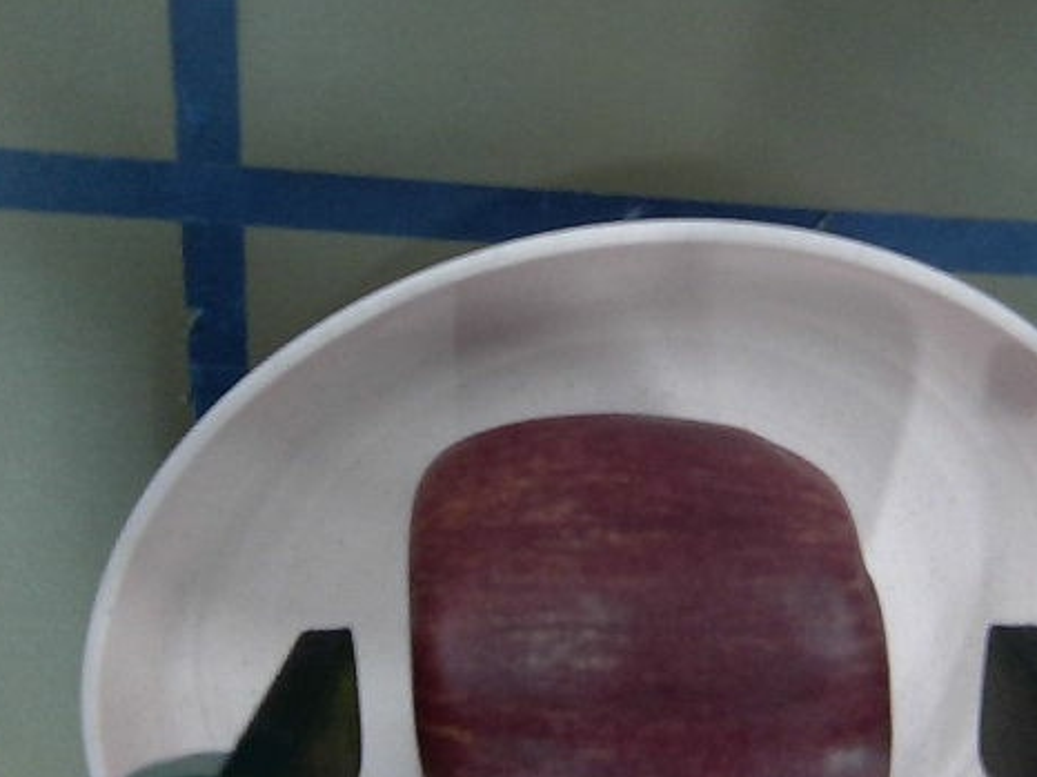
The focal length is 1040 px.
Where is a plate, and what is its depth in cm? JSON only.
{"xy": [991, 473], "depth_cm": 19.3}
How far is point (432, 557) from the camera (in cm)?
13.6
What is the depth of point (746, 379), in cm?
18.6
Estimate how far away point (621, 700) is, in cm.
12.5
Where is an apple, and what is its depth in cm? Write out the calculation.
Position in the image: (650, 682)
Edges: (415, 683), (887, 664)
Size in the image = sqrt((887 - 415)^2 + (683 - 664)^2) = 472 px
Physical size: about 6.0 cm
Depth = focal length * physical size / size in the image = 1040 * 6.0 / 472 = 13.2 cm
